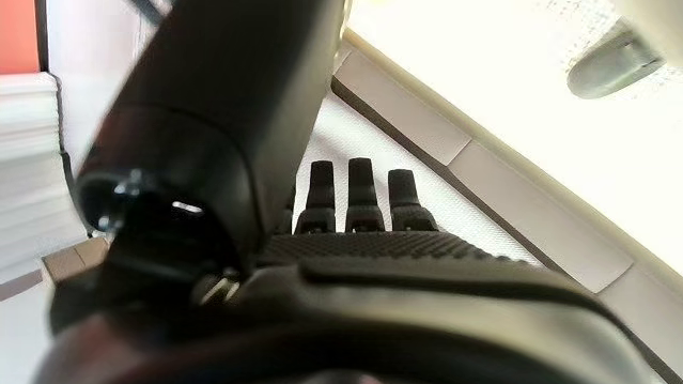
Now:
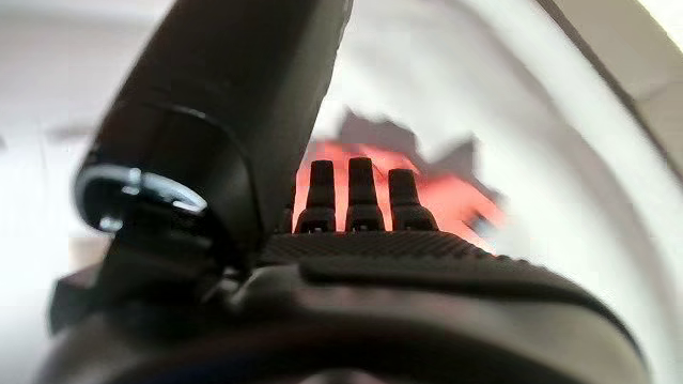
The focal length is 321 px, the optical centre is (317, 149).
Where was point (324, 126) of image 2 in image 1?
hidden
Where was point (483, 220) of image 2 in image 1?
hidden
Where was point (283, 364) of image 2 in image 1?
on the gripper
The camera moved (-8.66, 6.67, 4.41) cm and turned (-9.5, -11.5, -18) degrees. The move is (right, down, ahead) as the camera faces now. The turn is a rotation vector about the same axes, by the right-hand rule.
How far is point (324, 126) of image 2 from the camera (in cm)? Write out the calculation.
Match in image 1: hidden, so can't triangulate
Estimated depth ≈ 35.9 cm
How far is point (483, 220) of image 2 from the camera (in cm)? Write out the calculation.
Match in image 1: hidden, so can't triangulate
Estimated depth ≈ 29.6 cm
